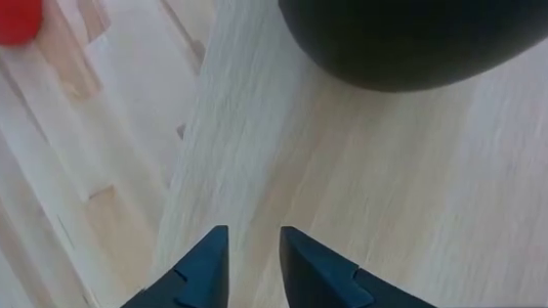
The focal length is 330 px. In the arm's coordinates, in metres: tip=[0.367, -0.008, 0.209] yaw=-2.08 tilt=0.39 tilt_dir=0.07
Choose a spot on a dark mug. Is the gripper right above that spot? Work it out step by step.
Dark mug: at (407, 42)
Spot straight below the gripper: (282, 216)
Gap right in the image ≈ 0.040 m
Gap up in the image ≈ 0.058 m
Image right, in the arm's axes = (cos(yaw), sin(yaw)) = (cos(-2.08), sin(-2.08)) = (-0.487, -0.873)
Image up, in the arm's axes = (-sin(yaw), cos(yaw)) = (0.873, -0.487)
Move = gap right * image right + gap up * image up = 0.040 * (-0.487, -0.873) + 0.058 * (0.873, -0.487) = (0.031, -0.063) m
Goal = tip + move = (0.367, -0.008) + (0.031, -0.063) = (0.398, -0.071) m
Length of the move = sqrt(0.031^2 + (-0.063)^2) = 0.070 m
Lined up (within 0.02 m)? 0.070 >= 0.02, so no
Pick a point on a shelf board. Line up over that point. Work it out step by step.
Shelf board: at (396, 205)
Spot straight below the gripper: (282, 216)
Gap right in the image ≈ 0.057 m
Gap up in the image ≈ 0.007 m
Image right, in the arm's axes = (cos(yaw), sin(yaw)) = (cos(-2.08), sin(-2.08)) = (-0.487, -0.873)
Image up, in the arm's axes = (-sin(yaw), cos(yaw)) = (0.873, -0.487)
Move = gap right * image right + gap up * image up = 0.057 * (-0.487, -0.873) + 0.007 * (0.873, -0.487) = (-0.022, -0.053) m
Goal = tip + move = (0.367, -0.008) + (-0.022, -0.053) = (0.345, -0.061) m
Length of the move = sqrt((-0.022)^2 + (-0.053)^2) = 0.057 m
Lined up already (within 0.02 m)? 0.057 >= 0.02, so no
